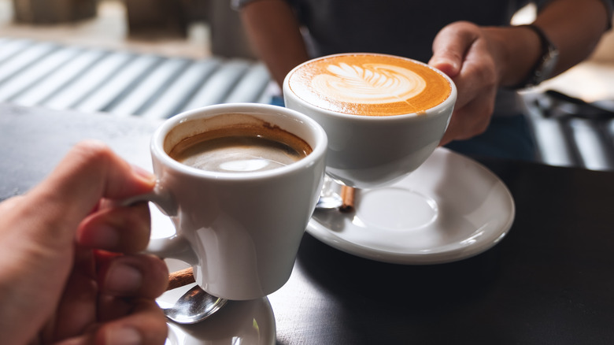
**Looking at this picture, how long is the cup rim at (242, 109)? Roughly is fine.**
Around 3 inches, longest side.

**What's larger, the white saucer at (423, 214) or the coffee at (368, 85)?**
The white saucer is larger.

